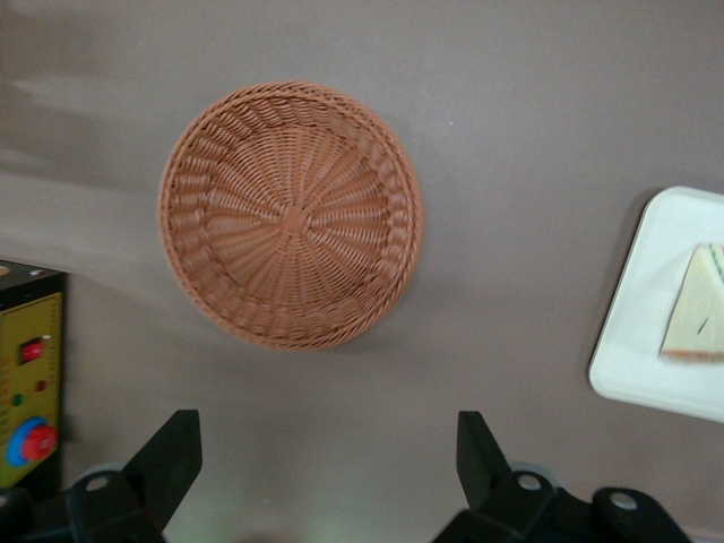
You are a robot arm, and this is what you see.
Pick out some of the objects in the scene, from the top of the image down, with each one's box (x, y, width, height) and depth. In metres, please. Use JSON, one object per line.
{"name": "brown wicker basket", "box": [160, 81, 263, 269], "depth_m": 0.518}
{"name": "white square plate", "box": [589, 187, 135, 235], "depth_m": 0.550}
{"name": "yellow control box", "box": [0, 260, 64, 235], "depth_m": 0.503}

